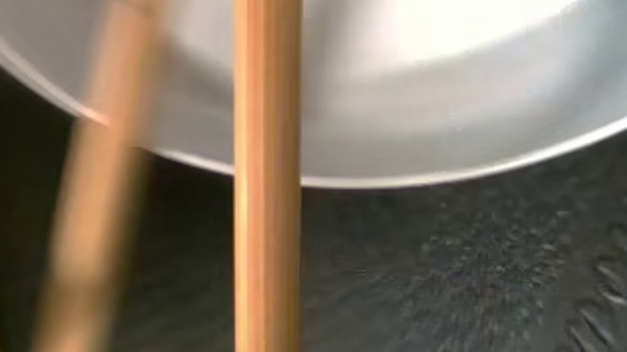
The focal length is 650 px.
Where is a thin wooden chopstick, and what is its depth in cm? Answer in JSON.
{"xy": [105, 159], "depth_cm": 13.3}
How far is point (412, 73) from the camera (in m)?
0.120
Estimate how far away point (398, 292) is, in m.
0.126
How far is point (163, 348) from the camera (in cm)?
13.4
